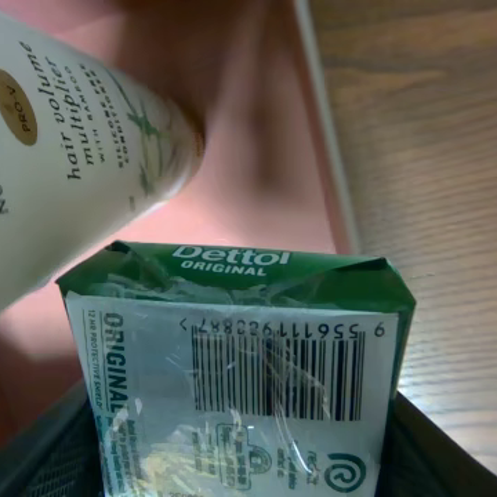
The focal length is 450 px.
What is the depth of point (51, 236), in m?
0.08
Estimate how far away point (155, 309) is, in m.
0.07
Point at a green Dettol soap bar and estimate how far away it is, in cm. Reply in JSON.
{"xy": [240, 340], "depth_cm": 6.7}
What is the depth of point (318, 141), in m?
0.19
